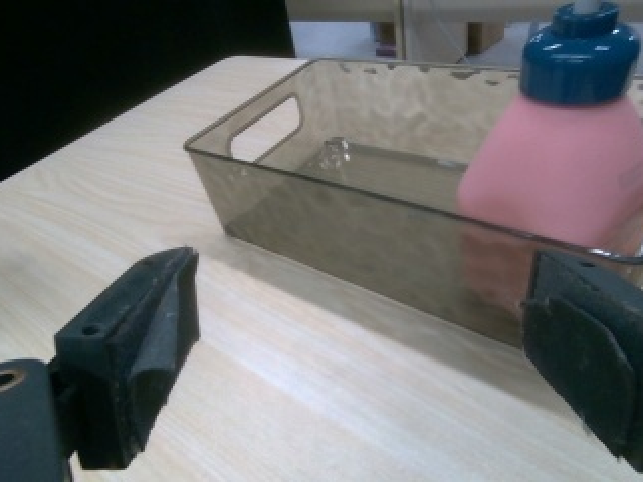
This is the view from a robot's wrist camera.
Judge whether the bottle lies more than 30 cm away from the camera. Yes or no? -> no
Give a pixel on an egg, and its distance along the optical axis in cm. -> I can't tell, because I don't see any egg.
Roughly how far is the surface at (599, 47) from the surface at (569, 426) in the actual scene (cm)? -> 15.1 cm
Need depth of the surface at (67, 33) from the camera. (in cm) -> 96.0 cm
